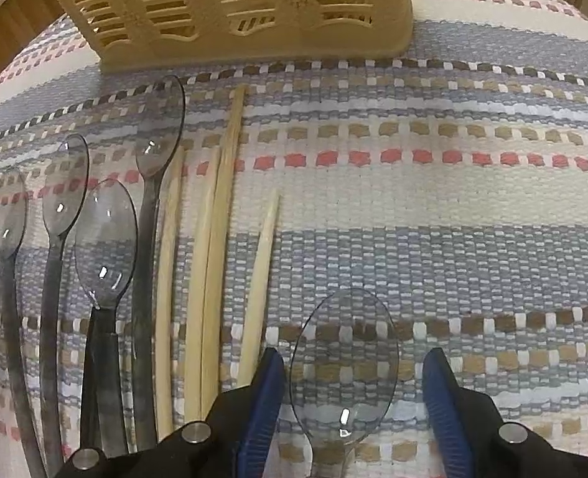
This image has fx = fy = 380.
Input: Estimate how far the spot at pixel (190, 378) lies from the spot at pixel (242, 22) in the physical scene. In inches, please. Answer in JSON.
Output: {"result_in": 6}
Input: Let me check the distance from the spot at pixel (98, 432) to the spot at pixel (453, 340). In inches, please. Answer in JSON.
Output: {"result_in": 6}
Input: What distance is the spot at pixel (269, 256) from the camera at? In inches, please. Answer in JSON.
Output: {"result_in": 6}
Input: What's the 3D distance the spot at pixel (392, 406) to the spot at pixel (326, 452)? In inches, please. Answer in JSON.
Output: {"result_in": 1}
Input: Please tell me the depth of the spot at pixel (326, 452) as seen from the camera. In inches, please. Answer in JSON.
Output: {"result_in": 4}
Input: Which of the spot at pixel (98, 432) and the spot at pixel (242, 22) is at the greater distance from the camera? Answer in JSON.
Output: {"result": "spot at pixel (242, 22)"}
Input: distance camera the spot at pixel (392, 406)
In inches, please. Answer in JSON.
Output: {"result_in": 5}
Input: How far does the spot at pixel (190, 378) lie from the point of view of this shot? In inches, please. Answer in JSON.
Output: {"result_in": 5}
